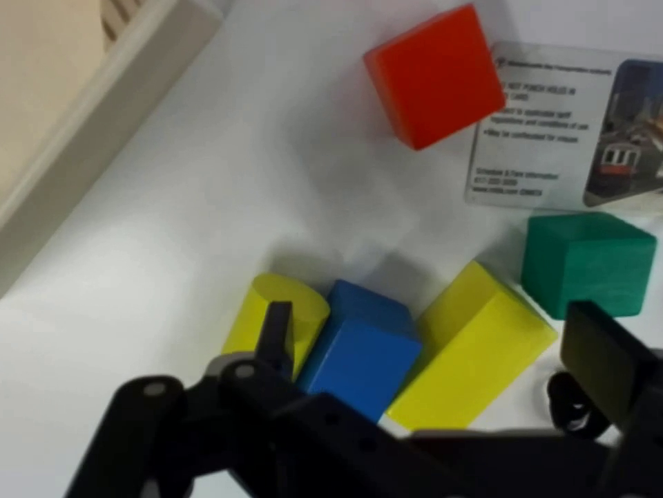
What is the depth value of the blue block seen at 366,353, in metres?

~0.163 metres.

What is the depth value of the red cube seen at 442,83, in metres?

~0.138 metres.

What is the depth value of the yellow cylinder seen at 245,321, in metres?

~0.167 metres.

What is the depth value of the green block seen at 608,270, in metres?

~0.161 metres.

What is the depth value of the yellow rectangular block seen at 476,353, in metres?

~0.168 metres.

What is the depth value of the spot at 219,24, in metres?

~0.155 metres.

